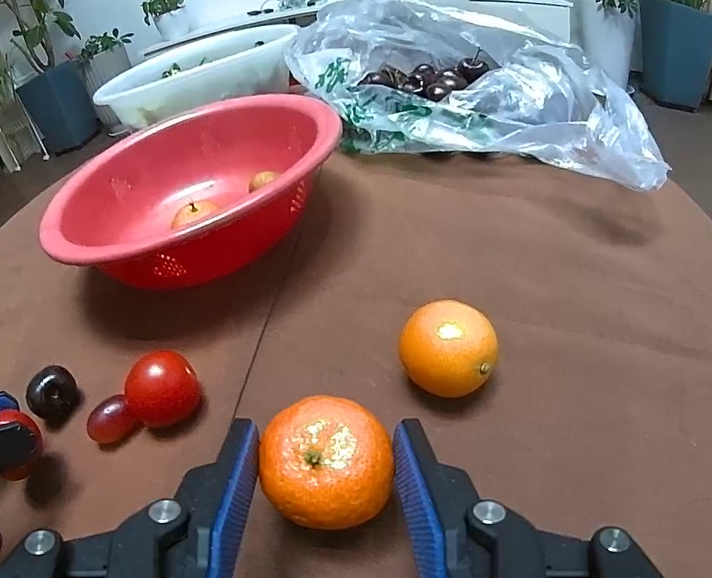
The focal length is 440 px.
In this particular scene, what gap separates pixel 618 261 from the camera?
0.208m

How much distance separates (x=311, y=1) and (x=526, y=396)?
2.196m

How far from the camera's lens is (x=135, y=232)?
0.283m

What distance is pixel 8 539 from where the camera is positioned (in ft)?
0.411

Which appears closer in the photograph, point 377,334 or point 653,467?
point 653,467

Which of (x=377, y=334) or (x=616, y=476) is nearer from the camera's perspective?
(x=616, y=476)

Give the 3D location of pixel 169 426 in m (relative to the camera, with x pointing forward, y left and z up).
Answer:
(0.168, 0.081, -0.059)

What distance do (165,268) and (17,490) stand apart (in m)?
0.139

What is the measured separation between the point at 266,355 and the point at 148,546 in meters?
0.131

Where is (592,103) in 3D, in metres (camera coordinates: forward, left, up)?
(0.233, -0.154, 0.122)

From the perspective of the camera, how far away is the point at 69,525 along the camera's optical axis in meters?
0.134

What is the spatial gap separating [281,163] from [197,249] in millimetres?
132

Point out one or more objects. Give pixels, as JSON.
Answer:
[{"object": "crumpled clear plastic bag", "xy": [535, 115]}]

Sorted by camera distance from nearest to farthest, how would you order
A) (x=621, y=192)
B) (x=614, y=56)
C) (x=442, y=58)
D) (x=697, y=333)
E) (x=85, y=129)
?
(x=697, y=333)
(x=621, y=192)
(x=442, y=58)
(x=614, y=56)
(x=85, y=129)

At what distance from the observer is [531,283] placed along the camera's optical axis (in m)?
0.205

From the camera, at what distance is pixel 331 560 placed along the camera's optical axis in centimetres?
12.2

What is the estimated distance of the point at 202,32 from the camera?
1.721 m

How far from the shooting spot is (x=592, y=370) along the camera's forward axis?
0.534ft
